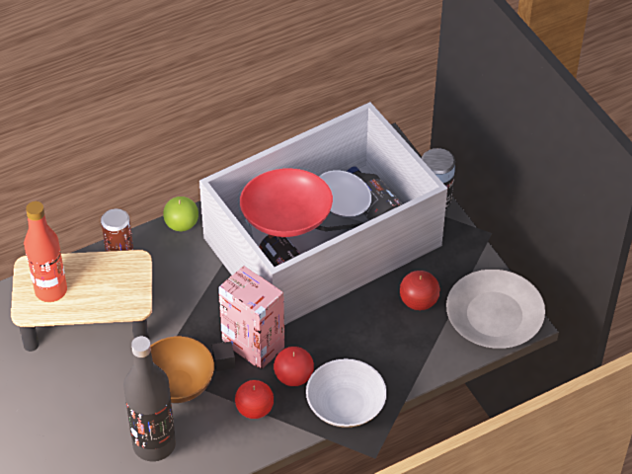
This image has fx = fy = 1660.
The distance from the camera to the plate near (496, 308) comes out to 3.11m.
The distance of the plate near (496, 308) from the bowl near (346, 392) is about 0.34m.
The can near (117, 230) lies at roughly 3.06m from the camera.
From where the picture was taken, the point at (74, 270) is about 3.06m away.
Taking depth into account, the point at (623, 425) and the can near (117, 230) are 0.98m apart.
The distance between the lens and the bottle near (43, 256) is 2.91m.
Between the point at (623, 425) and the point at (151, 112), the one more in the foreground is the point at (623, 425).
